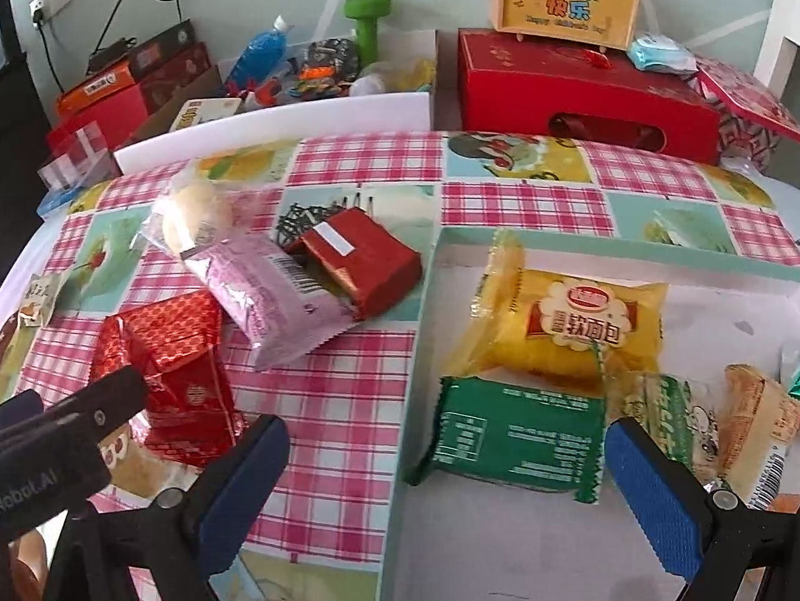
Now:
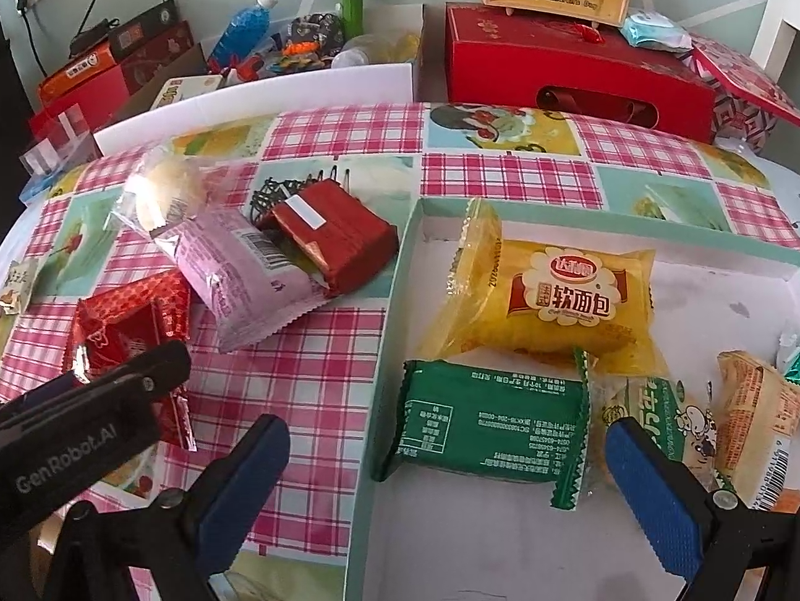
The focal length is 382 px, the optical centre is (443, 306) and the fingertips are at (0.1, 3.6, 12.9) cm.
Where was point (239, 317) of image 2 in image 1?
[274, 338]
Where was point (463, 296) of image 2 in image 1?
[486, 320]
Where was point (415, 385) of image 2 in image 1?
[451, 399]
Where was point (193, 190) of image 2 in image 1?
[222, 214]
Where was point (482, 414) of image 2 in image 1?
[512, 426]
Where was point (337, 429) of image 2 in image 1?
[367, 444]
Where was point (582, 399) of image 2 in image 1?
[602, 415]
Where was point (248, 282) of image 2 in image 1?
[283, 305]
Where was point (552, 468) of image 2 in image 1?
[574, 476]
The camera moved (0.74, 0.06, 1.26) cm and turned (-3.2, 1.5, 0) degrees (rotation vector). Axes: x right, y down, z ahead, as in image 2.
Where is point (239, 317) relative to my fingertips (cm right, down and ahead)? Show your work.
Match in image 1: (274, 338)
Lens distortion: too large to triangulate
Depth ≈ 15.3 cm
Right of the camera ≈ -9.1 cm
Down from the camera ≈ 0.5 cm
Offset = (right, down, depth) − fingertips = (-9.1, 0.5, 15.3) − (0.1, 3.6, 12.9) = (-9.2, -3.1, 2.4) cm
Would the fingertips close on that exact spot? no
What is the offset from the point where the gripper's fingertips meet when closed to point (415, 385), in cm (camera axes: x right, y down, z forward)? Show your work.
Match in image 1: (451, 399)
Lens distortion: too large to triangulate
Depth ≈ 14.3 cm
Right of the camera = (x − centre x) × depth / focal length = (415 − 443) × 14.3 / 382 = -1.0 cm
Down from the camera = (y − centre y) × depth / focal length = (385 − 306) × 14.3 / 382 = 3.0 cm
Offset = (right, down, depth) − fingertips = (-1.0, 3.0, 14.3) − (0.1, 3.6, 12.9) = (-1.1, -0.6, 1.4) cm
Would the fingertips close on that exact spot? maybe
